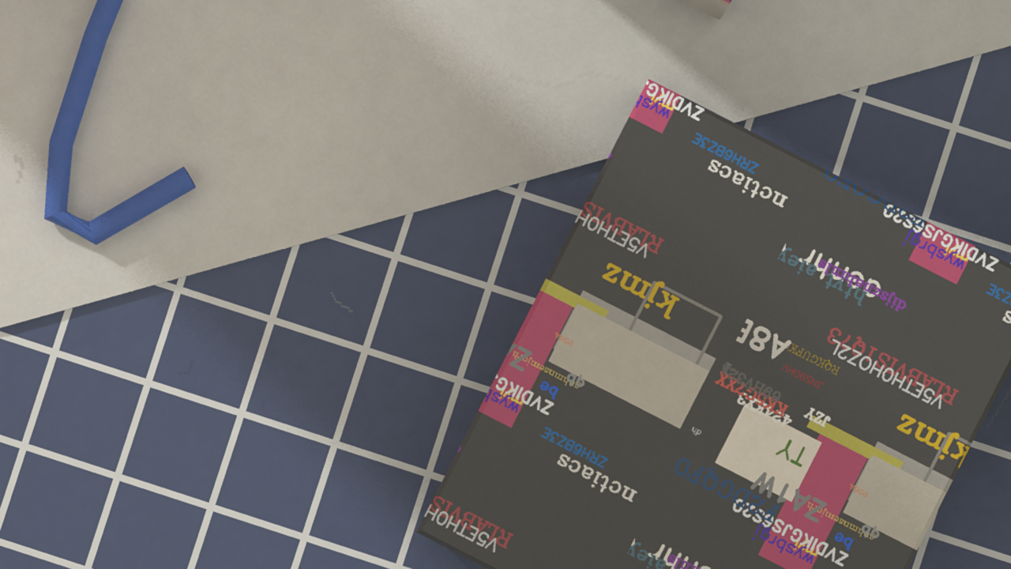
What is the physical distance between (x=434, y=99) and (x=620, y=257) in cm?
5.2

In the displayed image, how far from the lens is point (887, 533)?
2.119ft

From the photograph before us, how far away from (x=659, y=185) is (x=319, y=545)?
9.3 centimetres

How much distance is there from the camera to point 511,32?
67.5 cm

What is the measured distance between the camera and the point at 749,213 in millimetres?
647

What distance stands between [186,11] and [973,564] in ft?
0.575

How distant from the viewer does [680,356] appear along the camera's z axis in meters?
0.647

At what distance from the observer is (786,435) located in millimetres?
646

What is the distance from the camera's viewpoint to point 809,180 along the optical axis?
647mm

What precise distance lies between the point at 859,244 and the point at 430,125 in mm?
84

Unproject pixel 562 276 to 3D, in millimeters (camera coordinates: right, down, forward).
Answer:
(10, -1, 647)

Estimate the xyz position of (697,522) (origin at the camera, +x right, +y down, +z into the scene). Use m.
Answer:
(0.033, 0.042, 0.646)

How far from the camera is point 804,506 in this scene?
0.646m

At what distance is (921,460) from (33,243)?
16.6cm

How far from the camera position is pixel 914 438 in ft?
2.120

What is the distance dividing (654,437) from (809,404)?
28 millimetres

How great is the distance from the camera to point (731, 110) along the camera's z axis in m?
0.675

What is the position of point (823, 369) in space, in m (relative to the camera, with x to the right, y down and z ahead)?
(0.056, 0.015, 0.646)
